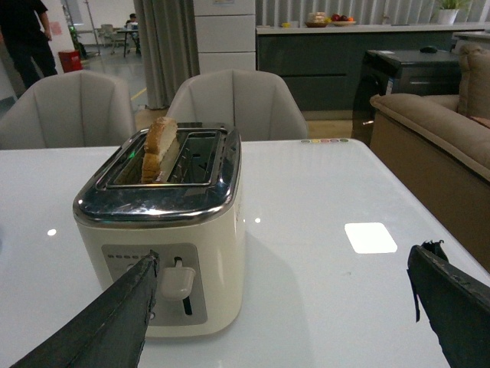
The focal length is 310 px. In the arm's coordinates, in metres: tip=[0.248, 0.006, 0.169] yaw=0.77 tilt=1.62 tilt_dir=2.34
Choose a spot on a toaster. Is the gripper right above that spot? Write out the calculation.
Toaster: at (164, 254)
Going straight down, the gripper lands: below the image
Offset right in the image ≈ -0.081 m
Offset up in the image ≈ 0.127 m
Image right, in the arm's axes = (cos(yaw), sin(yaw)) = (cos(0.77), sin(0.77)) = (0.718, 0.696)
Image up, in the arm's axes = (-sin(yaw), cos(yaw)) = (-0.696, 0.718)
Move = offset right · image right + offset up · image up = -0.081 · (0.718, 0.696) + 0.127 · (-0.696, 0.718) = (-0.147, 0.035) m
Target = tip + move = (0.248, 0.006) + (-0.147, 0.035) = (0.101, 0.041) m
Length of the move = √((-0.147)² + 0.035²) = 0.151 m
Lined up (within 0.02 m)? 0.151 ≥ 0.02, so no
